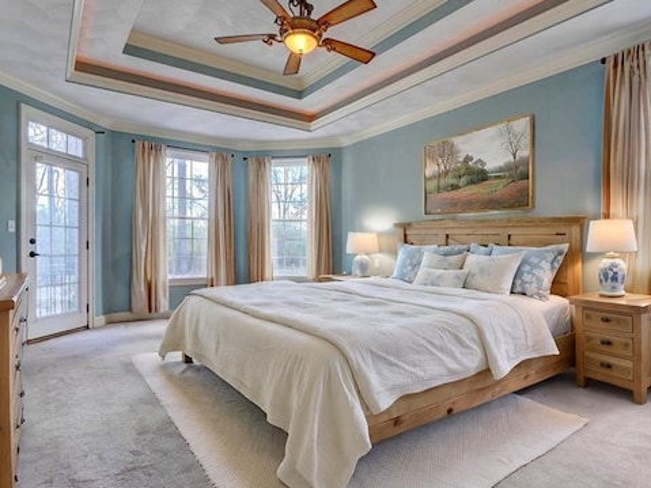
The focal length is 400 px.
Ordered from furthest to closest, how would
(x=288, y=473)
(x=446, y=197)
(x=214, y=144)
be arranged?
(x=214, y=144) > (x=446, y=197) > (x=288, y=473)

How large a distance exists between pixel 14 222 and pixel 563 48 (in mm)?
5477

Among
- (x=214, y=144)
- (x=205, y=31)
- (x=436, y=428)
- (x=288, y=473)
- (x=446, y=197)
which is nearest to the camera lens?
(x=288, y=473)

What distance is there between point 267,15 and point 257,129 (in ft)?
7.19

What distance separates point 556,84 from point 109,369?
4.73 m

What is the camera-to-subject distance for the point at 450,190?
15.1ft

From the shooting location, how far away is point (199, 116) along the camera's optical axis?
16.8 feet

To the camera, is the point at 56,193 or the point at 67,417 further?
the point at 56,193

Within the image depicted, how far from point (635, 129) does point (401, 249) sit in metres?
2.38

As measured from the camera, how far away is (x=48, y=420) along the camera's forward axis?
2562 mm

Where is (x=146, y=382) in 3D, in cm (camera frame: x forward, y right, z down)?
(323, -141, 110)

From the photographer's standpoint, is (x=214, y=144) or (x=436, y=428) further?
(x=214, y=144)

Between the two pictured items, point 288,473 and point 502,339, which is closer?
point 288,473

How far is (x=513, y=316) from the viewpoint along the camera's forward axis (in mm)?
2674

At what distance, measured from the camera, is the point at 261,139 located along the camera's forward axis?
627 centimetres

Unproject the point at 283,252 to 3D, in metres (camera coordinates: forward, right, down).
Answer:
(6.62, -0.68, 0.14)

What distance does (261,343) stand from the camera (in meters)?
2.28

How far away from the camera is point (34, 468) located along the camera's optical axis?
6.66 ft

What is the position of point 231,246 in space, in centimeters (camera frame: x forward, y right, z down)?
(627, -144, 4)

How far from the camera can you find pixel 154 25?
3.73m

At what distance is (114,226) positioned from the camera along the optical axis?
557 cm

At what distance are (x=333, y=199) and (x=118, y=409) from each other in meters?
4.43

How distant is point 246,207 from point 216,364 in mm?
4003
